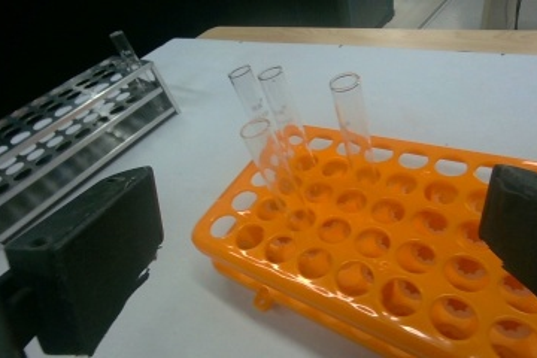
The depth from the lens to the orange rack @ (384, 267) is 16 cm.
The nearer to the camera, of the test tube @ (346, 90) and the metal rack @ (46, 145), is the test tube.
